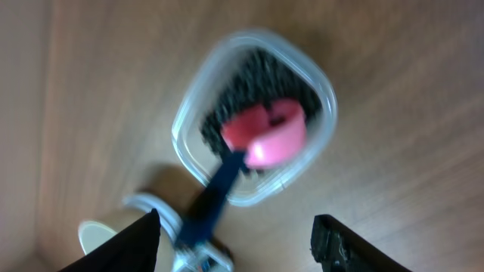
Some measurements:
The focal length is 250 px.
The left/right displacement of the pink scoop relative to the tool tip is 2.3 cm right.
The camera is separated from the pink scoop by 21.3 cm.
